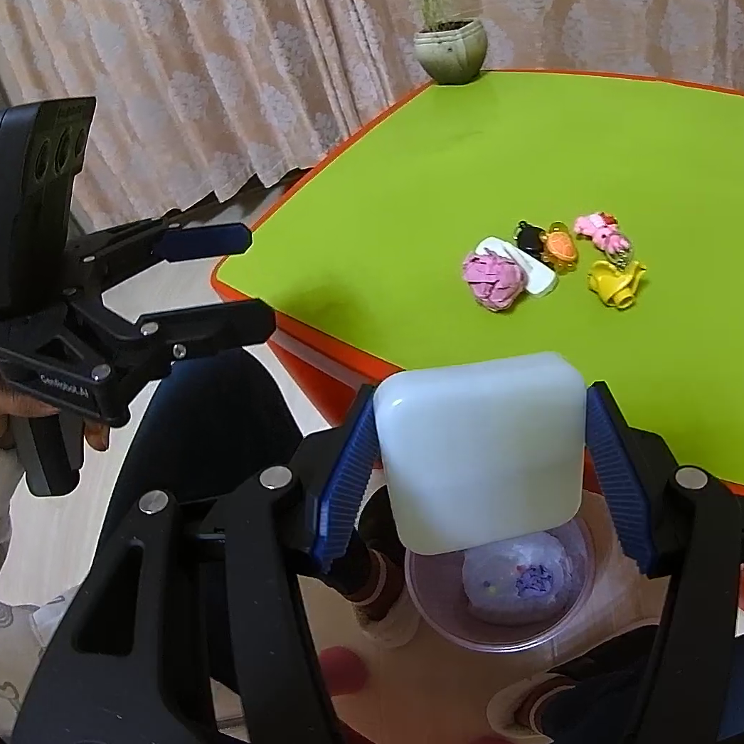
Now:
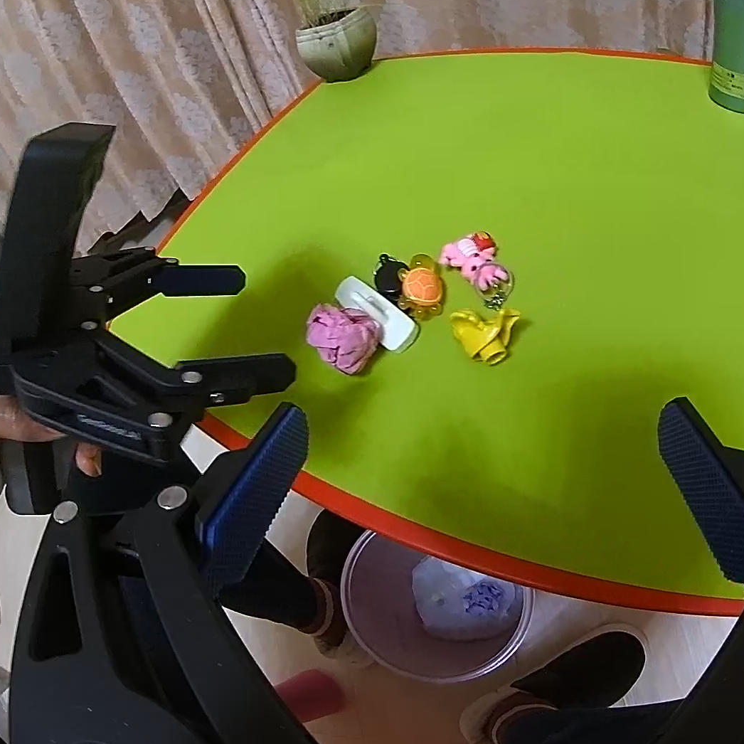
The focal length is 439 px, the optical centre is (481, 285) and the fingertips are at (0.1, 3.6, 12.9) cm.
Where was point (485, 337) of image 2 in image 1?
[619, 284]
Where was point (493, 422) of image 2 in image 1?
[621, 353]
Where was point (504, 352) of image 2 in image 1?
[632, 298]
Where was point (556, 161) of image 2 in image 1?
[658, 167]
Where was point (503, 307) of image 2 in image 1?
[631, 264]
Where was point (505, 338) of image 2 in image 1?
[633, 287]
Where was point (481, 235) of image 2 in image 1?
[606, 214]
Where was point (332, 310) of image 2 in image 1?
[488, 254]
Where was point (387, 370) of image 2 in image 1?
[527, 311]
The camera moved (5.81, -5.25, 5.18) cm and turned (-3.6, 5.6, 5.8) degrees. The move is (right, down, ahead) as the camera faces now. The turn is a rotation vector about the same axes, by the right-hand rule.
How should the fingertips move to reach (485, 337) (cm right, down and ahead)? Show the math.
In image 1: (619, 284)
Lens distortion: small
With the camera's turn undone = (619, 284) rotated by (3.6, -5.6, -5.8) degrees = (571, 245)
Shift in y = 245 - 337 = -92 px
Pixels from centre = 245 - 285 = -40 px
Depth = (focal length · move down - pixels from centre · move ahead) / shift = (439 · (-5.25) - (-40) · 5.18) / (-92) = (-2304.75 - (-207.2)) / (-92) = -2097.55 / (-92) = 22.8 cm
Right of the camera = (x - centre x) · depth / focal length = (485 - 481) · 22.8 / 439 = 0.2 cm
Down from the camera = (y - centre y) · depth / focal length = (337 - 285) · 22.8 / 439 = 2.7 cm
From the fingertips = (right, down, depth) - fingertips = (0.2, 2.7, 22.8) - (0.1, 3.6, 12.9) = (0.1, -0.9, 9.9) cm
Between the fingers? no
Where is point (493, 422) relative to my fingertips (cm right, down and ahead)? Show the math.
In image 1: (621, 353)
Lens distortion: small
With the camera's turn undone = (621, 353) rotated by (3.6, -5.6, -5.8) degrees = (579, 312)
Shift in y = 312 - 422 = -110 px
Pixels from centre = 312 - 285 = 27 px
Depth = (focal length · move down - pixels from centre · move ahead) / shift = (439 · (-5.25) - 27 · 5.18) / (-110) = (-2304.75 - 139.86) / (-110) = -2444.61 / (-110) = 22.2 cm
Right of the camera ≈ 0.6 cm
Down from the camera ≈ 7.2 cm
From the fingertips = (right, down, depth) - fingertips = (0.6, 7.2, 22.2) - (0.1, 3.6, 12.9) = (0.5, 3.6, 9.3) cm
Between the fingers? no
